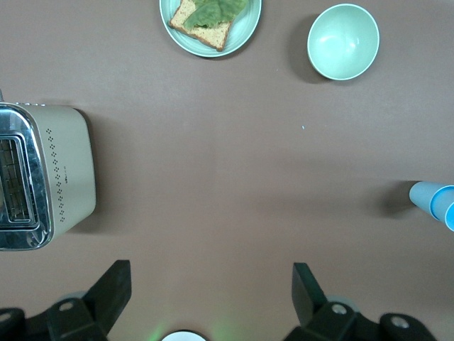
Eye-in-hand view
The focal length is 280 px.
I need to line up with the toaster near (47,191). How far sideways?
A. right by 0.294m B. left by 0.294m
B

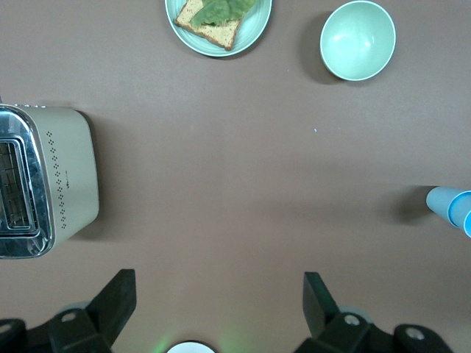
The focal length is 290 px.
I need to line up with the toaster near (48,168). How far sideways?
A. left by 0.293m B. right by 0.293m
A

